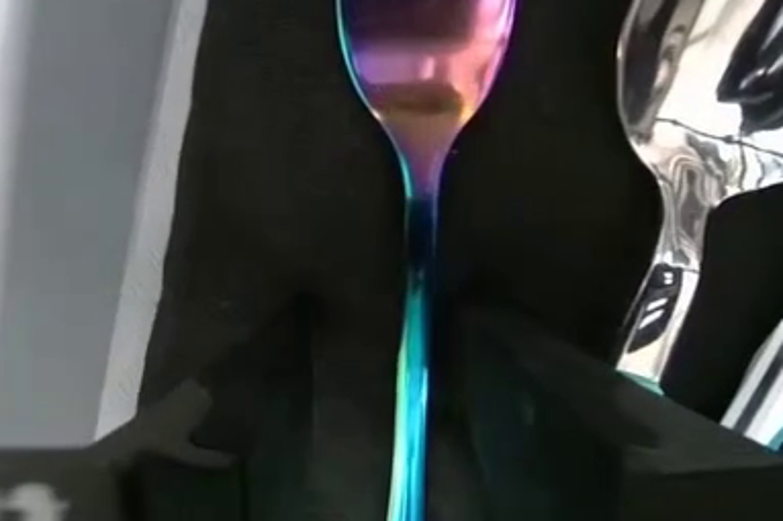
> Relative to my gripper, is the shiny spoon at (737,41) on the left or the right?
right
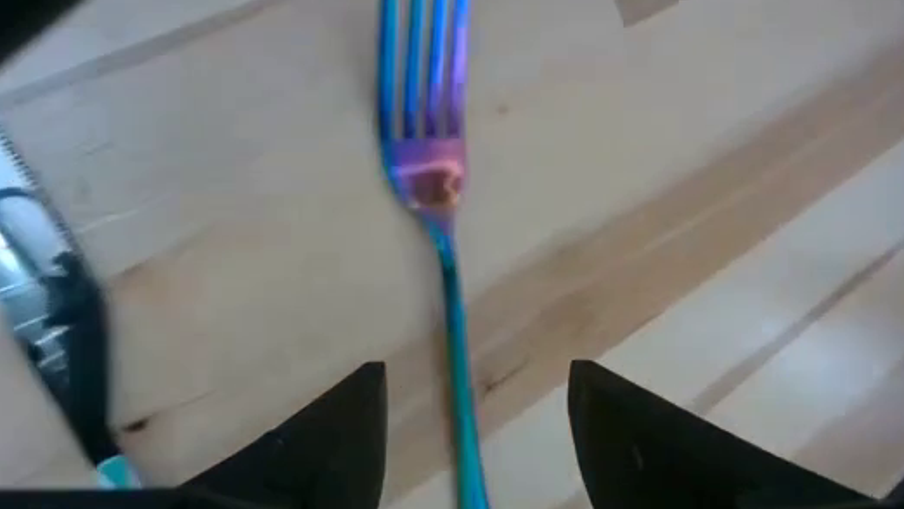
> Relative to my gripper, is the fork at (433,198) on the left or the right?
left
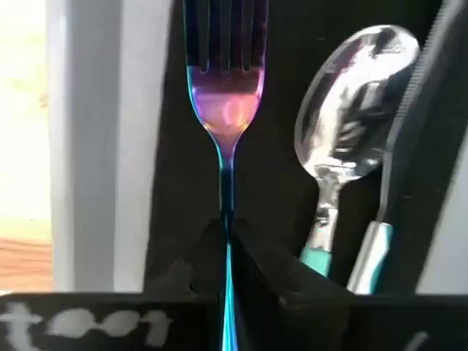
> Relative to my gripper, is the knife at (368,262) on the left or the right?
right
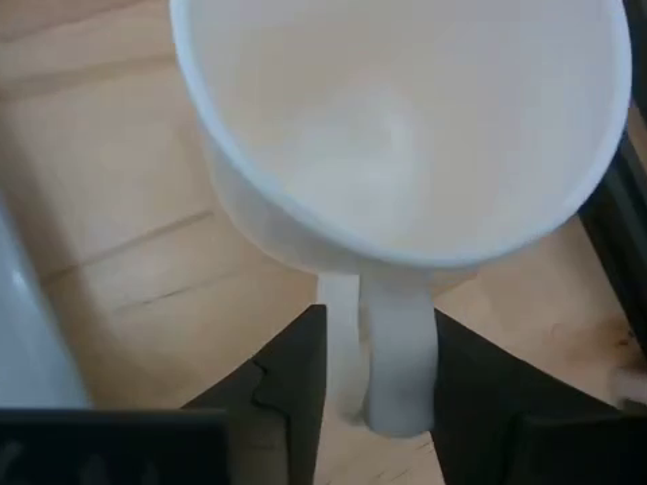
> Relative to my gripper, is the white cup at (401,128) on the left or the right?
right
